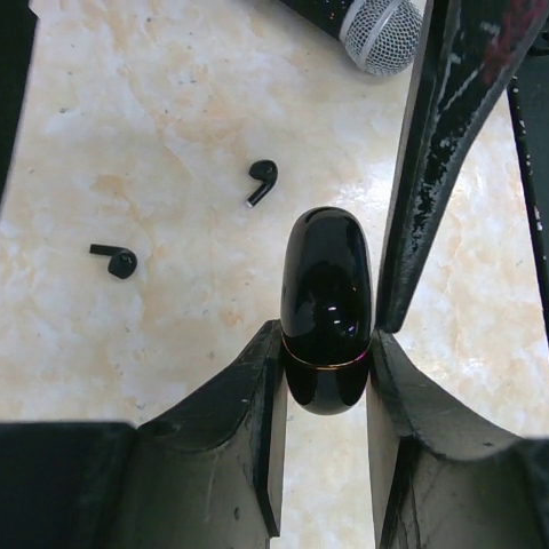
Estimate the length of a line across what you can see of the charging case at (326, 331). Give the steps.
Actual size ≈ 5.6 cm
Opposite edges: (326, 207), (326, 414)
Size in the image = 414 - 207 = 207 px
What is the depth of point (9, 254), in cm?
29.6
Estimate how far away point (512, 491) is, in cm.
3.4
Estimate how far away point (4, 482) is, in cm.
3.2
